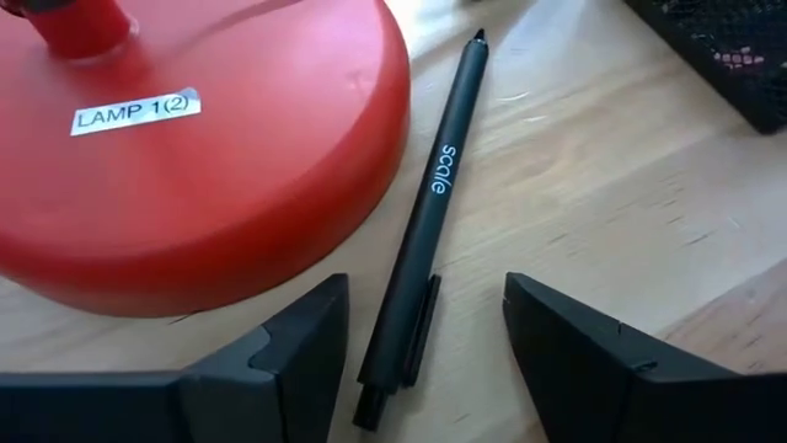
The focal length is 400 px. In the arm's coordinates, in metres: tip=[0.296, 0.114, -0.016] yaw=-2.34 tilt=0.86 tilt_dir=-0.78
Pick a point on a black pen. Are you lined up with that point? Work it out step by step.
Black pen: pixel (395, 352)
Going straight down, the gripper lands at: (433, 294)
Gap right in the image ≈ -0.011 m
Gap up in the image ≈ -0.016 m
Image right, in the arm's axes = (cos(yaw), sin(yaw)) = (cos(-2.34), sin(-2.34)) = (-0.696, -0.718)
Image up, in the arm's axes = (-sin(yaw), cos(yaw)) = (0.718, -0.696)
Move = gap right · image right + gap up · image up = -0.011 · (-0.696, -0.718) + (-0.016) · (0.718, -0.696) = (-0.004, 0.019) m
Goal = tip + move = (0.296, 0.114) + (-0.004, 0.019) = (0.292, 0.133) m
Distance to move = √((-0.004)² + 0.019²) = 0.019 m
Lined up (within 0.02 m)? 0.019 < 0.02, so yes
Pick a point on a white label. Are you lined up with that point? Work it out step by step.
White label: pixel (176, 105)
Going straight down, the gripper lands at: (433, 294)
Gap right in the image ≈ -0.069 m
Gap up in the image ≈ 0.043 m
Image right, in the arm's axes = (cos(yaw), sin(yaw)) = (cos(-2.34), sin(-2.34)) = (-0.696, -0.718)
Image up, in the arm's axes = (-sin(yaw), cos(yaw)) = (0.718, -0.696)
Move = gap right · image right + gap up · image up = -0.069 · (-0.696, -0.718) + 0.043 · (0.718, -0.696) = (0.079, 0.020) m
Goal = tip + move = (0.296, 0.114) + (0.079, 0.020) = (0.375, 0.134) m
Distance to move = √(0.079² + 0.020²) = 0.081 m
Lined up (within 0.02 m)? 0.081 ≥ 0.02, so no
